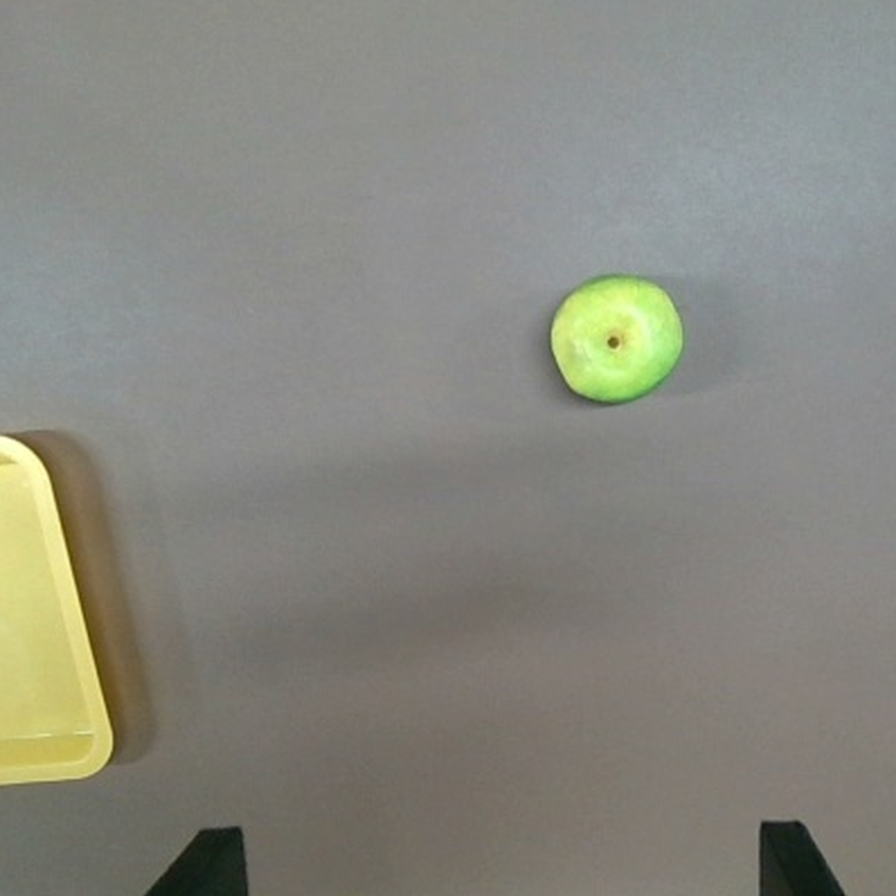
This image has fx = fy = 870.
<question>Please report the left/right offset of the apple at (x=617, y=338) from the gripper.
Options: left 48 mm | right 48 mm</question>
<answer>right 48 mm</answer>
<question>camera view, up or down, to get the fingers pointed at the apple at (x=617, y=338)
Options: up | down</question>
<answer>up</answer>
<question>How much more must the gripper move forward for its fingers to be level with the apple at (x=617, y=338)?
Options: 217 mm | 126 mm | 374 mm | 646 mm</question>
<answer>374 mm</answer>
